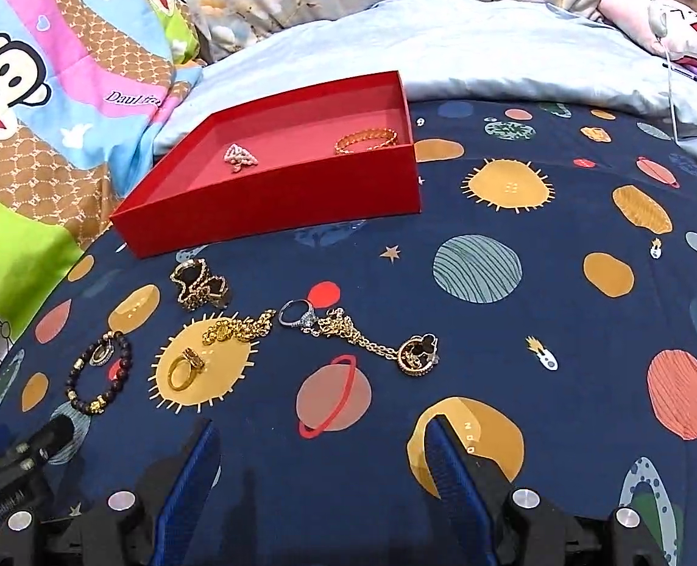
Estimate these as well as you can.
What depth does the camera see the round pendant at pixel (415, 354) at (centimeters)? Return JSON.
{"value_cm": 17.1}

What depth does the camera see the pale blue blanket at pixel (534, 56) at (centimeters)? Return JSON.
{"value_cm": 45.2}

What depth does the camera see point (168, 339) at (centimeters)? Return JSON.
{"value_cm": 21.4}

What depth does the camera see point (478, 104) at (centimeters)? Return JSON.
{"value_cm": 38.4}

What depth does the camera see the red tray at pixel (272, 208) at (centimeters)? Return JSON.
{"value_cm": 24.9}

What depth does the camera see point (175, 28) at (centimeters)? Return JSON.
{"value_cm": 77.6}

